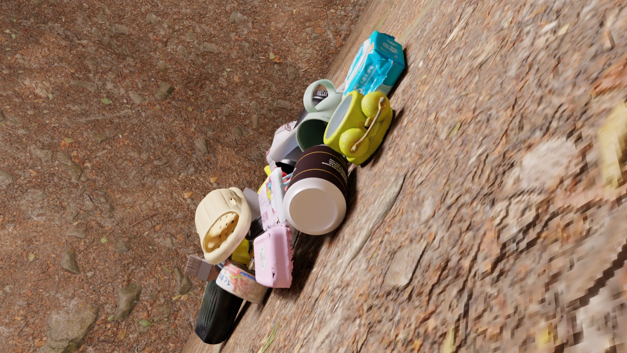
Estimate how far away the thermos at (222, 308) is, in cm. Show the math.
Edge pixels: (225, 290), (205, 343)
Real span across the line of sight: about 11.3 cm
Apparent span = sqrt((225 - 205)^2 + (343 - 290)^2) = 57 px
Focal length: about 450 px
Distance from the camera = focal length * real span / apparent span = 450 * 11.3 / 57 = 89.2 cm
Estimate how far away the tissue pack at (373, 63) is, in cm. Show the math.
Edge pixels: (378, 31), (344, 96)
Real span across the line of sight: about 10.9 cm
Apparent span = sqrt((378 - 344)^2 + (96 - 31)^2) = 73 px
Distance from the camera = focal length * real span / apparent span = 450 * 10.9 / 73 = 67.2 cm
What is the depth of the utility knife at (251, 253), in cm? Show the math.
Edge pixels: (250, 242), (251, 270)
Real span across the line of sight: about 4.8 cm
Apparent span = sqrt((251 - 250)^2 + (270 - 242)^2) = 28 px
Distance from the camera = focal length * real span / apparent span = 450 * 4.8 / 28 = 77.1 cm
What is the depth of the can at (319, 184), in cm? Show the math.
Edge pixels: (315, 145), (315, 235)
Real span across the line of sight: about 11.0 cm
Apparent span = 235 - 145 = 90 px
Distance from the camera = focal length * real span / apparent span = 450 * 11.0 / 90 = 55.0 cm
